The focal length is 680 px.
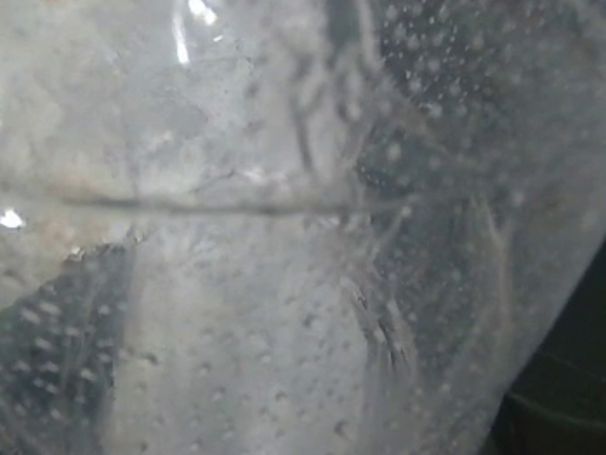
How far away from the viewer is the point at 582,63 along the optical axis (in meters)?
0.30

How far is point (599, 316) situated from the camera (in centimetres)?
29.4

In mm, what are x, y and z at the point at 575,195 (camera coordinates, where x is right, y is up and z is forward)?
(115, 14, 297)

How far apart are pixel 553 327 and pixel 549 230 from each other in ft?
0.13

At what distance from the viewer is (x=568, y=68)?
0.30m

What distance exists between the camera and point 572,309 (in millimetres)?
292

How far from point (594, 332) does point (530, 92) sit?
0.338ft

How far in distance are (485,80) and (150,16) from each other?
0.460 feet

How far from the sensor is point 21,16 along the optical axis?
0.803 ft

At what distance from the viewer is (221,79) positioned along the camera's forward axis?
0.26m

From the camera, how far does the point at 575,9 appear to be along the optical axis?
0.983 feet

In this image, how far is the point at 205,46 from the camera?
0.26 m

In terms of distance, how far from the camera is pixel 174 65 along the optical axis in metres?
0.26

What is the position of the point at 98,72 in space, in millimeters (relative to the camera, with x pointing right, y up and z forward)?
(-78, 59, 250)

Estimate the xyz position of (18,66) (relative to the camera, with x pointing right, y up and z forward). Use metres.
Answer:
(-0.107, 0.060, 0.244)
